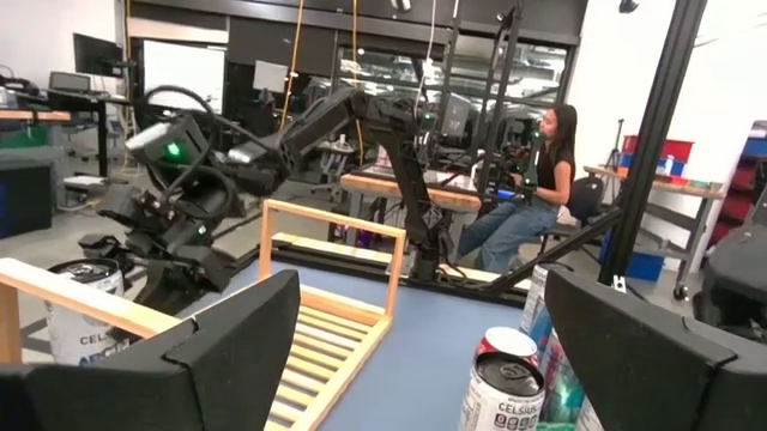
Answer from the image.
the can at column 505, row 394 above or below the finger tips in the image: Below.
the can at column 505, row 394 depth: 27.2 cm.
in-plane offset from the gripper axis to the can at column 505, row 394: Right: 7.2 cm, then down: 15.4 cm.
